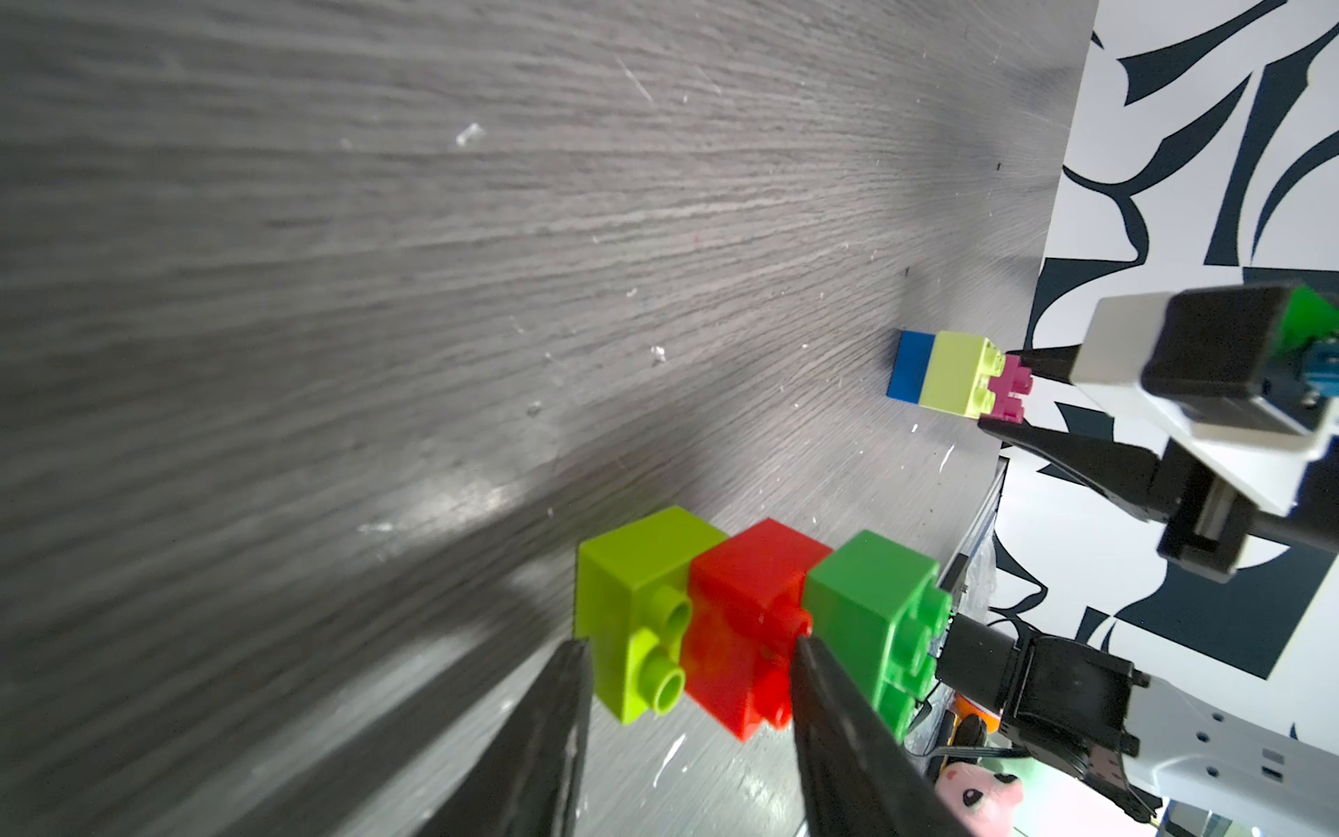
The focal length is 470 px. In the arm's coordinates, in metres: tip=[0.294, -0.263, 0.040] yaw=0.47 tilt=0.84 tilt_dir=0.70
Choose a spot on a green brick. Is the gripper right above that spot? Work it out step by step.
Green brick: pixel (868, 586)
Where the gripper would land: (681, 666)
Offset right in the picture ≈ 0.030 m
Offset up in the picture ≈ 0.014 m
Picture right, in the arm's axes = (cos(yaw), sin(yaw)) = (cos(0.47), sin(0.47)) = (0.892, 0.453)
Picture up, in the arm's axes = (-sin(yaw), cos(yaw)) = (-0.453, 0.892)
Move = offset right × picture right + offset up × picture up = 0.030 × (0.892, 0.453) + 0.014 × (-0.453, 0.892) = (0.020, 0.026) m
Target = tip + move = (0.294, -0.263) + (0.020, 0.026) = (0.314, -0.237) m
Distance to move = √(0.020² + 0.026²) = 0.033 m
Lined up (within 0.02 m)? 0.033 ≥ 0.02, so no
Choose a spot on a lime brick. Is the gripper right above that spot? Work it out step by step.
Lime brick: pixel (637, 579)
Where the gripper would land: (681, 666)
Offset right in the picture ≈ -0.006 m
Offset up in the picture ≈ 0.020 m
Picture right, in the arm's axes = (cos(yaw), sin(yaw)) = (cos(0.47), sin(0.47)) = (0.892, 0.453)
Picture up, in the arm's axes = (-sin(yaw), cos(yaw)) = (-0.453, 0.892)
Move = offset right × picture right + offset up × picture up = -0.006 × (0.892, 0.453) + 0.020 × (-0.453, 0.892) = (-0.014, 0.015) m
Target = tip + move = (0.294, -0.263) + (-0.014, 0.015) = (0.280, -0.248) m
Distance to move = √((-0.014)² + 0.015²) = 0.021 m
Lined up (within 0.02 m)? 0.021 ≥ 0.02, so no
